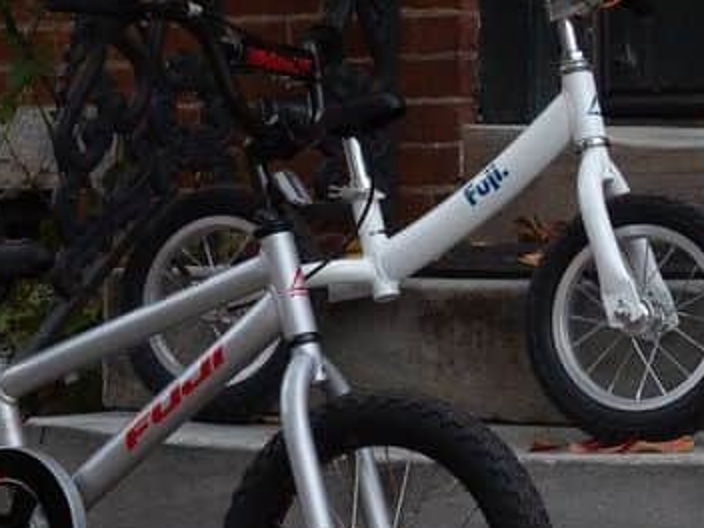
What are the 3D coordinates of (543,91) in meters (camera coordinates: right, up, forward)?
(0.45, 0.41, 5.94)

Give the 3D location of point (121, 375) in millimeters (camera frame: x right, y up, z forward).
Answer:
(-473, -228, 5206)

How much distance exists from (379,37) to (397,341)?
37.5 inches

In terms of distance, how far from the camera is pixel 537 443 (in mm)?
4579

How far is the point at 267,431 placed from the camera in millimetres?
4902

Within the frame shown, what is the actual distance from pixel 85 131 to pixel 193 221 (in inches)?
11.0

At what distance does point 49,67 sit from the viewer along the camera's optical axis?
19.7 feet

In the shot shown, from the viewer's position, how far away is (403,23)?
5.79 m

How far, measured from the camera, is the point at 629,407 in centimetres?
446

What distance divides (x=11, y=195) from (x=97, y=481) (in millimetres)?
2145

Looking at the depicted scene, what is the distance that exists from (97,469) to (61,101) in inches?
41.2

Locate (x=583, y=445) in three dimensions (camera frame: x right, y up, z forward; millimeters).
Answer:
(413, -323, 4502)

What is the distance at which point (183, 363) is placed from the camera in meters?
5.11

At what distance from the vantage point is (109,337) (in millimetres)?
4239

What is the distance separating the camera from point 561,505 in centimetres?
432

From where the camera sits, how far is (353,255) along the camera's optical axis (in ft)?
16.8
